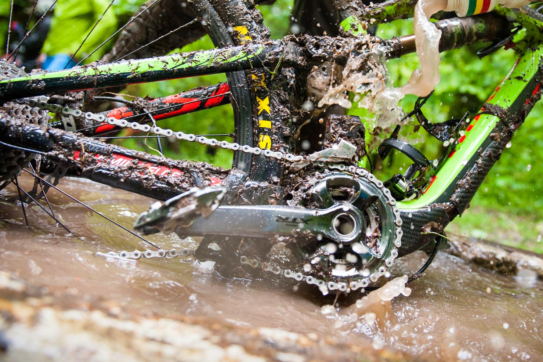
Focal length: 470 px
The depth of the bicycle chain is 47 cm.
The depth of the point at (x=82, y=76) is 44 cm.
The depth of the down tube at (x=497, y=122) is 55 cm.
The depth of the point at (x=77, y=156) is 44 cm.
